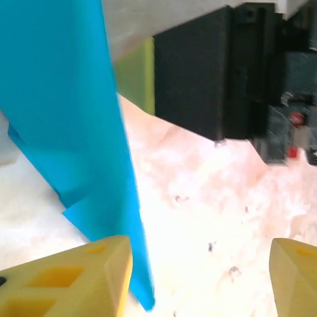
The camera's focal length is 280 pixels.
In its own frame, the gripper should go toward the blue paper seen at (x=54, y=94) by 6.8 cm to the left and 3.7 cm up.
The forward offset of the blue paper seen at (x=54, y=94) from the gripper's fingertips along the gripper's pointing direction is 5.7 cm.
